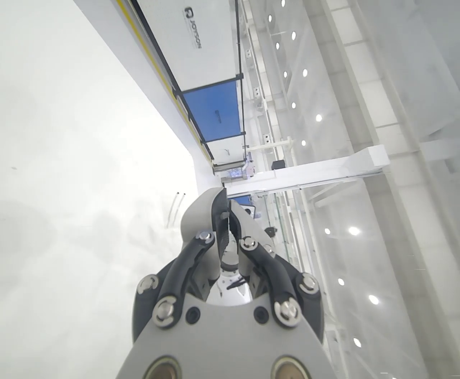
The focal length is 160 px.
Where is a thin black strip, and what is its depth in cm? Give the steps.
Pixel: (238, 76)
Edge pixels: (183, 93), (242, 75)
Size in the image = √((242 - 183)² + (93 - 75)²) = 62 px
Physical size ≈ 83.4 cm
Distance = focal length × physical size / size in the image = 160 × 83.4 / 62 = 215.2 cm
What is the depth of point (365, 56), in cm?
245.8
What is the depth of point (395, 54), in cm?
205.8
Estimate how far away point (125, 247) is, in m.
0.282
